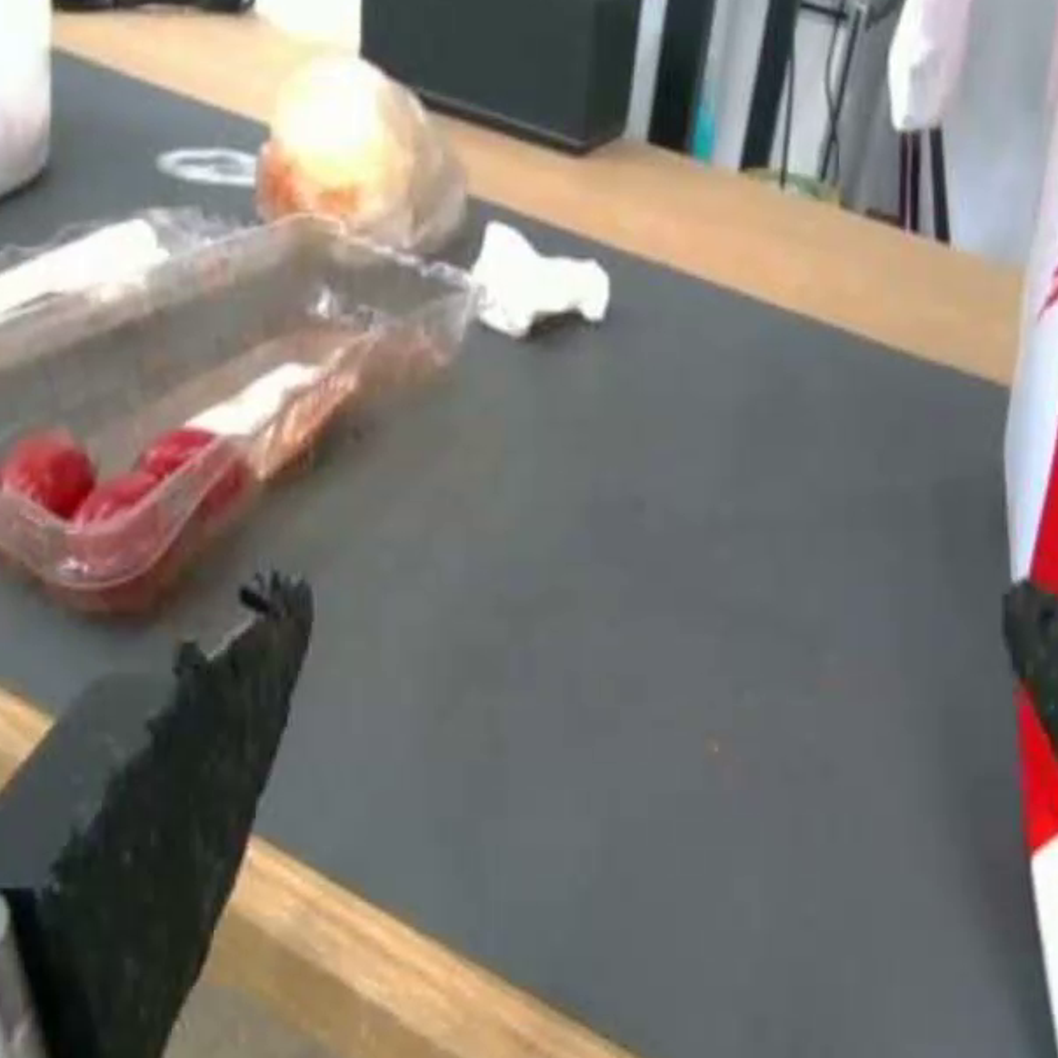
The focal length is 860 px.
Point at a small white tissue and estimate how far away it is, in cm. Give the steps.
Position in the image: (524, 286)
Edges: (473, 266), (603, 318)
Size in the image = √((603 − 473)² + (318 − 266)²) = 140 px
Real size ≈ 6.7 cm
Depth = focal length × real size / size in the image = 860 × 6.7 / 140 = 41.2 cm
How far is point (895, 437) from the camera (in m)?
0.419
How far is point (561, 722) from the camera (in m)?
0.250
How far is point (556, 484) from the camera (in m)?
0.334
